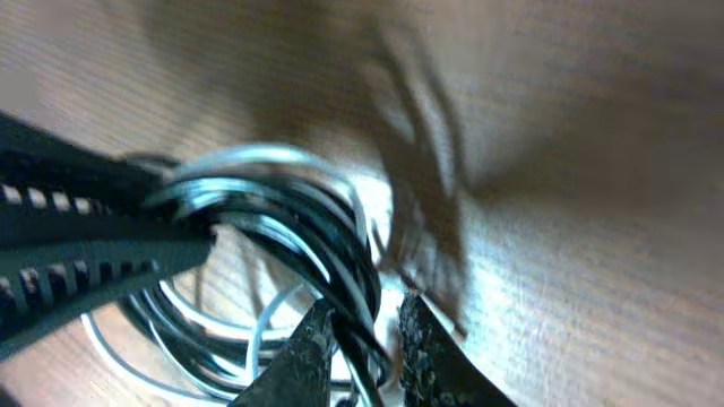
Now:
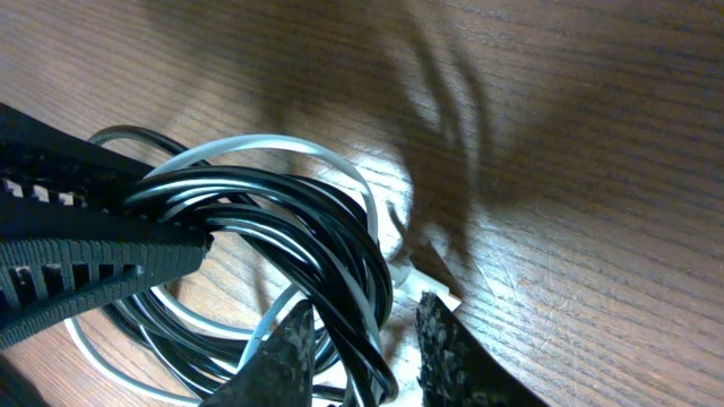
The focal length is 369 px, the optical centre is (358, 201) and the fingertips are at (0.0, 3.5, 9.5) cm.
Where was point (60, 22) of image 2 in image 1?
[67, 54]
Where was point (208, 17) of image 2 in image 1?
[207, 57]
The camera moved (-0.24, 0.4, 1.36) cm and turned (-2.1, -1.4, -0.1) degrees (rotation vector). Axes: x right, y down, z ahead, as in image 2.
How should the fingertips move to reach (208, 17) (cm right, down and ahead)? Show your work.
In image 1: (207, 57)
Lens distortion: small
With the camera's turn undone = (207, 57) rotated by (2.1, 1.4, 0.1) degrees = (216, 42)
Disparity in y = 42 − 17 = 25 px
Pixels from centre = 42 − 201 = -159 px
Depth = (focal length × move down − pixels from centre × move ahead) ÷ disparity = (369 × 0.4 − (-159) × 1.36) ÷ 25 = (147.6 − (-216.24)) ÷ 25 = 363.84 ÷ 25 = 14.6 cm
Right of the camera = (x − centre x) × depth ÷ focal length = (208 − 358) × 14.6 ÷ 369 = -5.9 cm
Down from the camera = (y − centre y) × depth ÷ focal length = (17 − 201) × 14.6 ÷ 369 = -7.3 cm
From the fingertips = (right, down, depth) − fingertips = (-5.9, -7.3, 14.6) − (0.0, 3.5, 9.5) = (-5.9, -10.8, 5.1) cm
Between the fingers? no
